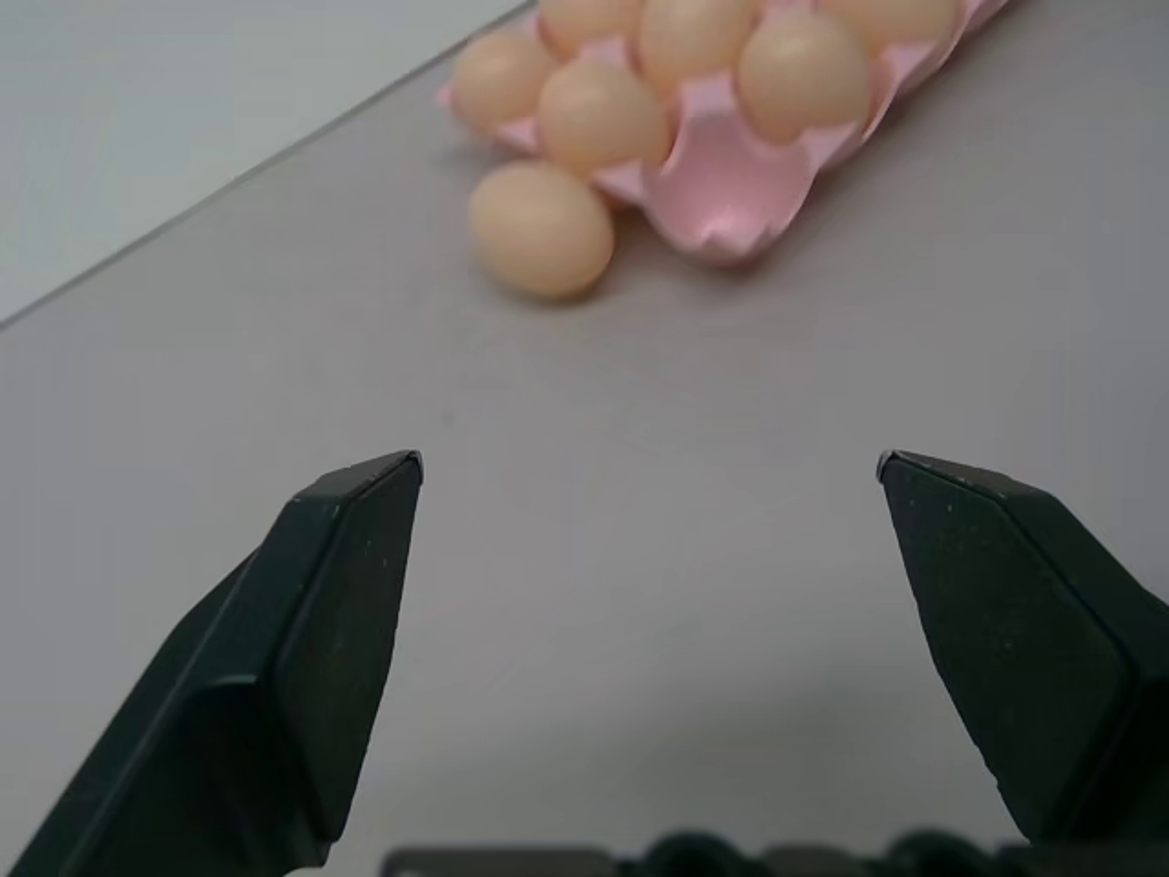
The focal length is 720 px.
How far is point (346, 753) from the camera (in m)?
0.072
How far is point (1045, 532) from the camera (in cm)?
7.2
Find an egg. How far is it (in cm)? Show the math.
Location: (541, 227)
Endpoints: (487, 177), (593, 283)
Span in pixels = √((593 - 487)² + (283 - 177)²) = 150 px
True span ≈ 4.5 cm
Depth = focal length · true span / span in pixels = 720 · 4.5 / 150 = 21.6 cm
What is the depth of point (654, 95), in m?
0.227
